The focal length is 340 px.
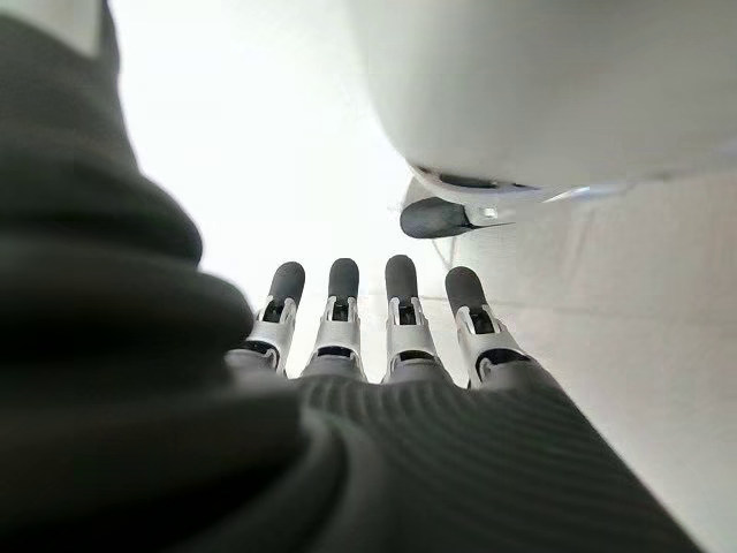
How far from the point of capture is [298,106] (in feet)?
1.84

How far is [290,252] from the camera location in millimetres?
589

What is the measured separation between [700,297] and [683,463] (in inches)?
9.97

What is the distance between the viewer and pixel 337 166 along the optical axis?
22.03 inches

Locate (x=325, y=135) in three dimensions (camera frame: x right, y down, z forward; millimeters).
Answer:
(-22, -234, 557)

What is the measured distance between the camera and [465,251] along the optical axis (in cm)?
52.9

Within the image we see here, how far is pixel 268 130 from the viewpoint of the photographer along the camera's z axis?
573mm

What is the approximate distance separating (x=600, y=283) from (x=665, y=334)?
0.11 metres

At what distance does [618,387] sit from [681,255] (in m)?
0.21

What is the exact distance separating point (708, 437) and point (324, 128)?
0.74 m

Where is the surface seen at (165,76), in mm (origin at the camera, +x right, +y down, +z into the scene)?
(-298, -349, 589)

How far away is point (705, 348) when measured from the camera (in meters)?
0.47

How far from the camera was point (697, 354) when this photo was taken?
478 millimetres

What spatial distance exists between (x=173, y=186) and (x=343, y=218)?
1.019 ft

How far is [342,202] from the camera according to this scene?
56.5 centimetres

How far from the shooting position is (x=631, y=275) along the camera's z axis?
484 millimetres

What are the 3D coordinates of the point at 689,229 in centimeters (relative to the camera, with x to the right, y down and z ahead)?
(48.0, -6.8, 46.3)

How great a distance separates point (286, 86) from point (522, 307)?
51.1cm
